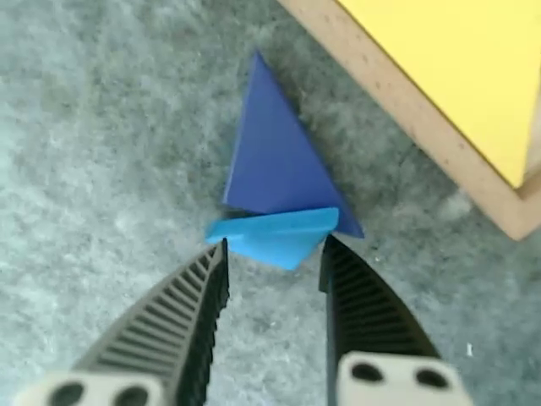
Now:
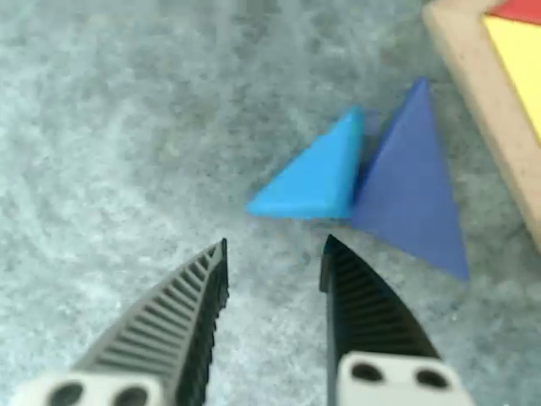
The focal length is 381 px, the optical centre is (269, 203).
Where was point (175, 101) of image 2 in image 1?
[45, 98]
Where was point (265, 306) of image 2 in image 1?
hidden
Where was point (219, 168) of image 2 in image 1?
[102, 153]
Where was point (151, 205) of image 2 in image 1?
[56, 202]
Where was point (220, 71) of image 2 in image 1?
[73, 61]
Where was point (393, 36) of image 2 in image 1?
out of view
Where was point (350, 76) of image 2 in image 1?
[189, 34]
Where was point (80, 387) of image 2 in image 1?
on the gripper
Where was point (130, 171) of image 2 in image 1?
[28, 174]
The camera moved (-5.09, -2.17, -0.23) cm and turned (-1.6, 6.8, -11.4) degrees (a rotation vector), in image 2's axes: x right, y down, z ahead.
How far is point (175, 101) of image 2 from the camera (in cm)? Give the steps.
Same point in image 1: (45, 98)
Lens distortion: small
Without the rotation = (45, 98) rotated by (1.6, -6.8, 11.4) degrees = (6, 27)
Disparity in x = 6 − 175 = -169 px
Pixels from centre = 6 − 269 = -263 px
Depth = (focal length × move right − pixels from centre × move ahead) / disparity = (381 × (-5.09) − (-263) × (-0.23)) / (-169) = (-1939.29 − 60.49) / (-169) = -1999.78 / (-169) = 11.8 cm
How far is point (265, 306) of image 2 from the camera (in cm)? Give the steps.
Same point in image 1: hidden, so can't triangulate
Depth by eye ≈ 14.5 cm
